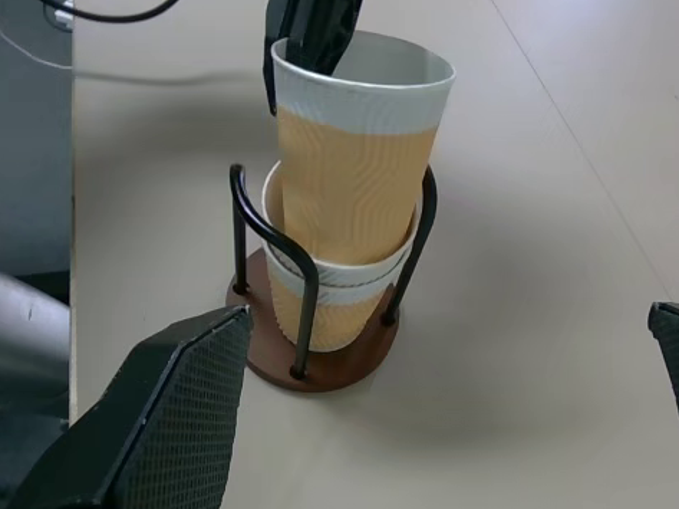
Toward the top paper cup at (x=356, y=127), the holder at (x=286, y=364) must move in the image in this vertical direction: up.
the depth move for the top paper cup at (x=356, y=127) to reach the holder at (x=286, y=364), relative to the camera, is farther
